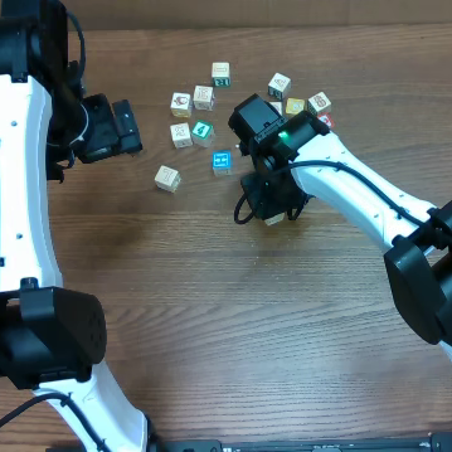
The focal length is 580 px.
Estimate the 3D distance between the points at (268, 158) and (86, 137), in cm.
20.4
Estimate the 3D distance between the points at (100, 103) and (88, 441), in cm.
37.3
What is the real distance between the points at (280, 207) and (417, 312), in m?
0.329
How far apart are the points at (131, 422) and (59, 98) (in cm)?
36.5
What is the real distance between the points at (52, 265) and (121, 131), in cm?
24.5
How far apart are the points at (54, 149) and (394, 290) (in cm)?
39.8
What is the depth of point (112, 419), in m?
0.603
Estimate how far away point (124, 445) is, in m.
0.635
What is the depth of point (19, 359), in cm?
48.7
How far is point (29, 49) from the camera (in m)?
0.477
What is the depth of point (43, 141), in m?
0.500
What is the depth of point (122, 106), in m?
0.688
